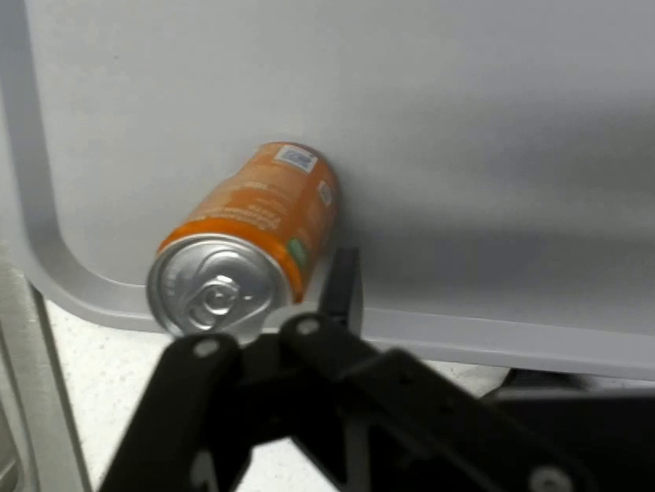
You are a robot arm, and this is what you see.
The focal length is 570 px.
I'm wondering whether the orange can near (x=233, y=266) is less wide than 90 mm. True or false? True.
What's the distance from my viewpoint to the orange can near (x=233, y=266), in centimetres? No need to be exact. 20
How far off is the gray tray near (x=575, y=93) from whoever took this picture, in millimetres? 279
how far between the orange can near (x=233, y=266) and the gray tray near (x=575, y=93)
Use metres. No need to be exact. 0.18
